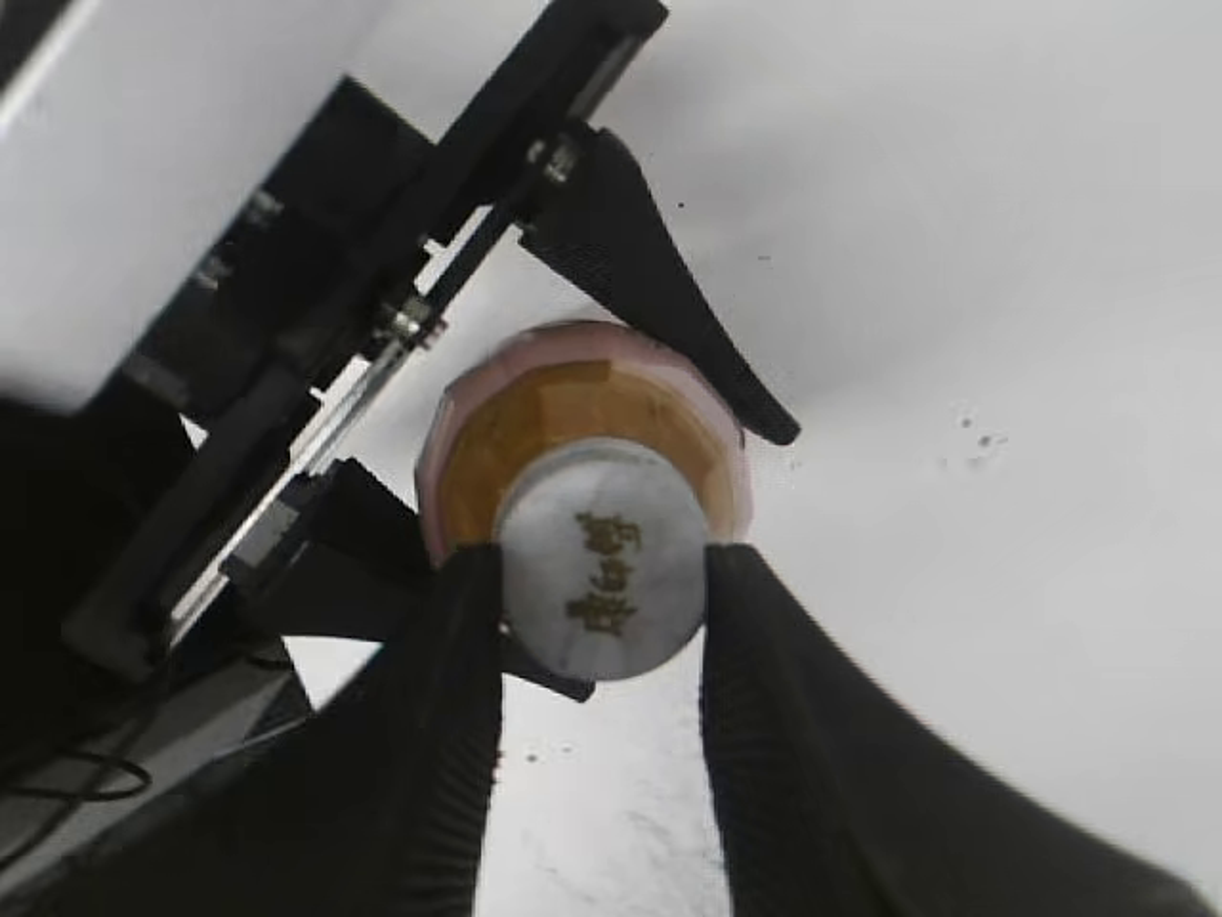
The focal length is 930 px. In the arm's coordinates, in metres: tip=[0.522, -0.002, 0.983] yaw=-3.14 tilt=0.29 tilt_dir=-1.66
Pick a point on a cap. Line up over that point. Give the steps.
Cap: at (604, 558)
Where the gripper would land: (606, 619)
Gap right in the picture ~ -0.001 m
Gap up in the picture ~ 0.009 m
Picture right, in the arm's axes = (cos(yaw), sin(yaw)) = (cos(-3.14), sin(-3.14)) = (-1.000, -0.002)
Picture up, in the arm's axes = (-sin(yaw), cos(yaw)) = (0.002, -1.000)
Move = gap right * picture right + gap up * picture up = -0.001 * (-1.000, -0.002) + 0.009 * (0.002, -1.000) = (0.001, -0.009) m
Target = tip + move = (0.522, -0.002) + (0.001, -0.009) = (0.523, -0.011) m
Distance to move = sqrt(0.001**2 + (-0.009)**2) = 0.009 m
Already lined up (within 0.02 m)? 0.009 < 0.02, so yes
